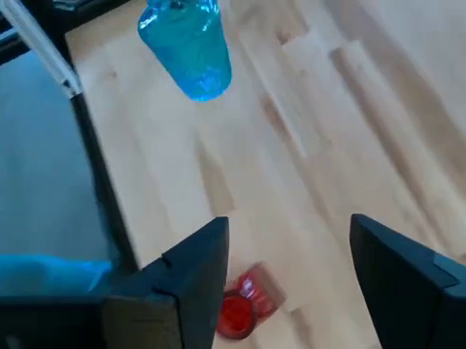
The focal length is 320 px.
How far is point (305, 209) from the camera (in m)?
0.36
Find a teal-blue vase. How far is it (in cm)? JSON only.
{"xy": [180, 24], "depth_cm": 24.5}
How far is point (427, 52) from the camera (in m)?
0.38
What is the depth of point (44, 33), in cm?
41.2
